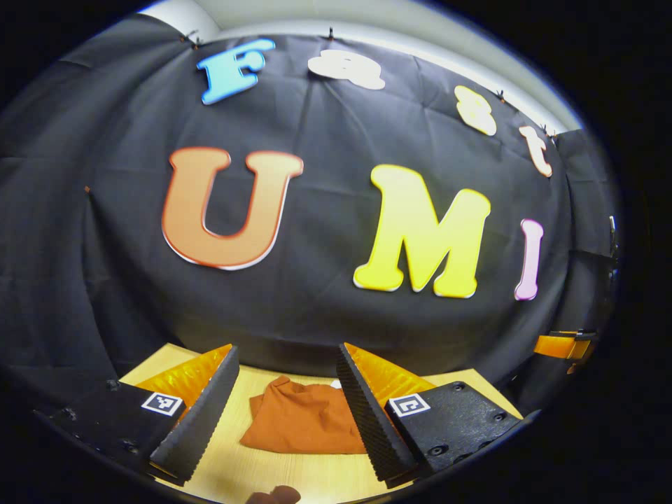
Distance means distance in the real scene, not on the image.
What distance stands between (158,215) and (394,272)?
505mm

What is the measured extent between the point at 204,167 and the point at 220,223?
6.06 inches

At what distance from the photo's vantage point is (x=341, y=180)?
42.2cm

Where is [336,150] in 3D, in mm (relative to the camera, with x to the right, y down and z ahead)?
(9, -242, 428)

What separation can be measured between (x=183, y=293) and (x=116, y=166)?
0.419m

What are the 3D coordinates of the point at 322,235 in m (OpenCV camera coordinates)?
(-0.025, -0.034, 0.409)

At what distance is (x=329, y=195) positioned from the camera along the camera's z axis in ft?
1.372

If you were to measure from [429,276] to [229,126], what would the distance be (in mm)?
573

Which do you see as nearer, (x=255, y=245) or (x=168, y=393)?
(x=168, y=393)

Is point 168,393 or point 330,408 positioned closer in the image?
point 168,393

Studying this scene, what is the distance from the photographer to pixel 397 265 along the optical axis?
0.415m

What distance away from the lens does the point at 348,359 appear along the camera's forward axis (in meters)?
0.110

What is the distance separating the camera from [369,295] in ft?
1.346

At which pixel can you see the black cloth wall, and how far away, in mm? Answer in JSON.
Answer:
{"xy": [268, 307], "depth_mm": 387}

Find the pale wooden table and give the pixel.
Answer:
(296,476)

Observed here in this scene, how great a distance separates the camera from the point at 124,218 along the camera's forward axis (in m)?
0.332

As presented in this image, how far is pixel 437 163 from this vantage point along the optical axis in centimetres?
44.7

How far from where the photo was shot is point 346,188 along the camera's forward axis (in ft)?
1.383

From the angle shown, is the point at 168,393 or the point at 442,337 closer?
the point at 168,393
